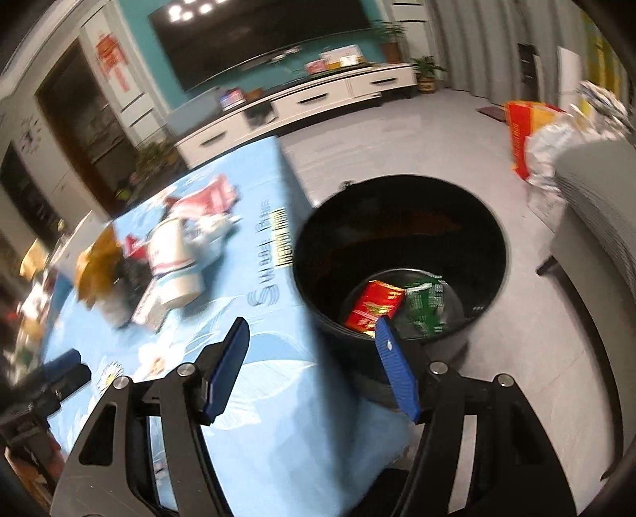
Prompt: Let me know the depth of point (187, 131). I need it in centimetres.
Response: Relative to the camera, point (187, 131) sits at a depth of 159.6 cm.

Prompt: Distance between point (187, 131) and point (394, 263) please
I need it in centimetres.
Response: A straight line from point (187, 131) to point (394, 263) would be 196.6 cm long.

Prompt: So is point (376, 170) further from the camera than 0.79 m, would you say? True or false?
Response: True.

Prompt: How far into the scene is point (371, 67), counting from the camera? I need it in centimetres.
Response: Point (371, 67) appears at a camera distance of 144.5 cm.

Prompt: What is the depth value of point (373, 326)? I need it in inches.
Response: Point (373, 326) sits 13.2 in from the camera.

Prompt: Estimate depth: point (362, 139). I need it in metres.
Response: Point (362, 139) has a depth from the camera of 1.337 m.

